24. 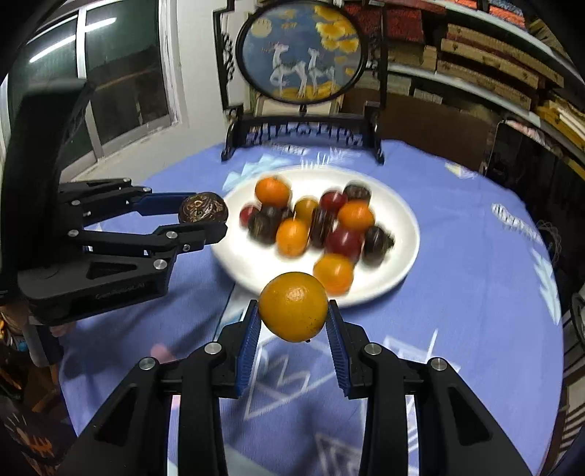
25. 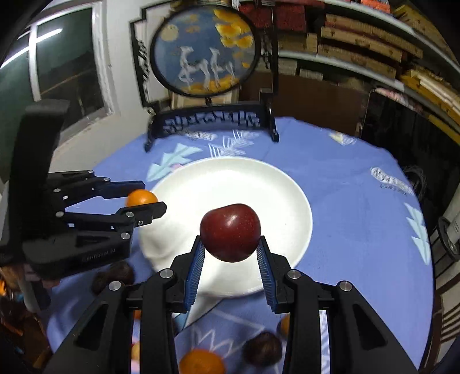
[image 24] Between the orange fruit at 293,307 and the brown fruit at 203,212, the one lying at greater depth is the brown fruit.
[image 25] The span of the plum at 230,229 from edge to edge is 38 mm.
